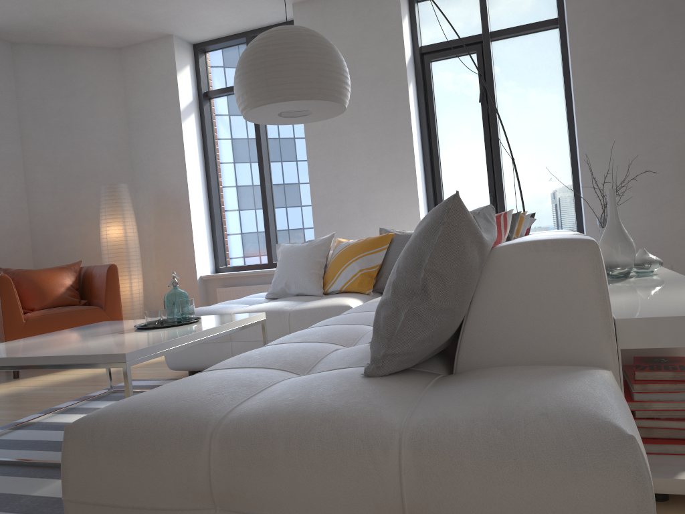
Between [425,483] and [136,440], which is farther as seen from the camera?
[136,440]

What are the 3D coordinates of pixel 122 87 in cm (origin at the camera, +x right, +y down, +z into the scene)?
(-226, -174, 609)

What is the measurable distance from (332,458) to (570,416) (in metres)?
0.44

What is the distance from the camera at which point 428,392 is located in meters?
1.30

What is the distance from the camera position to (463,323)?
156cm

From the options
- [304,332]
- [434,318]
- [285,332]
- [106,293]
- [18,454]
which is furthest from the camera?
[106,293]

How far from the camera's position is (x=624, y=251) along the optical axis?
2547 millimetres

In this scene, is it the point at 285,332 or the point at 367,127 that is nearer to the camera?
the point at 285,332

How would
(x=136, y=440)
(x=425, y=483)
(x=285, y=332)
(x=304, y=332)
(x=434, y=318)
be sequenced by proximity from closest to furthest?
(x=425, y=483) < (x=136, y=440) < (x=434, y=318) < (x=304, y=332) < (x=285, y=332)

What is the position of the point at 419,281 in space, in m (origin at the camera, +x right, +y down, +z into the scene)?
(0.18, 0.06, 1.40)

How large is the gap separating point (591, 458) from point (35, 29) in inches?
236

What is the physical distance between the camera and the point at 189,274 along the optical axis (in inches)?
234

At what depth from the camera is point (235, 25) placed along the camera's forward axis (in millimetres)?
5794

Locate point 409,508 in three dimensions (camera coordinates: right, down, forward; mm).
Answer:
(123, 464, 1092)

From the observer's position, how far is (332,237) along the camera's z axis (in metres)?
4.31

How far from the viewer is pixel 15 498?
2.01 meters

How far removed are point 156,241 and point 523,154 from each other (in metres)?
3.66

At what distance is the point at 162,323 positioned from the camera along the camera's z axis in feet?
10.1

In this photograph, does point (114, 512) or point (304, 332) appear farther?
point (304, 332)

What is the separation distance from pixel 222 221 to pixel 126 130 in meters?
1.34

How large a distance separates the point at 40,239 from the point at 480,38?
14.9 ft

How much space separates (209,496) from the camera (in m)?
1.24

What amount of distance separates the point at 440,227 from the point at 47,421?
8.35 ft
